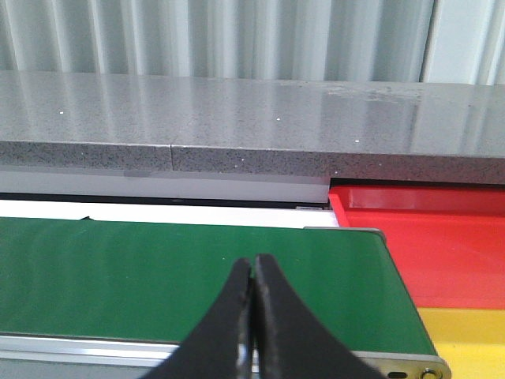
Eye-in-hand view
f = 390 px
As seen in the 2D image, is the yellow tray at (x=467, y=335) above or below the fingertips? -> below
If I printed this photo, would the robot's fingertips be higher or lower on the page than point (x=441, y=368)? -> higher
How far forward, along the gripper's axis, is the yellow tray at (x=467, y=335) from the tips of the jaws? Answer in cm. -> 17.2
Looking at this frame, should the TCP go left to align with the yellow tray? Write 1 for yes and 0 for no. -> 0
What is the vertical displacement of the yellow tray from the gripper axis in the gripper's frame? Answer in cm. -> 17.3 down
